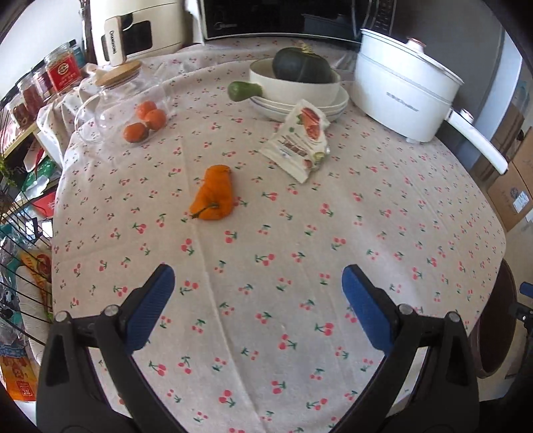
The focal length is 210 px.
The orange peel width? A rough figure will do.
36 millimetres
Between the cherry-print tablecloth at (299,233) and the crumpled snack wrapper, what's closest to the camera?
The cherry-print tablecloth
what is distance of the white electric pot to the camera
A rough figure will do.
231 millimetres
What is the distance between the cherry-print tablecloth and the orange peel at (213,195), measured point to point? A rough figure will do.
94 millimetres
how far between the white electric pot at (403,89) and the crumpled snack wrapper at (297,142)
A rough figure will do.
221 millimetres
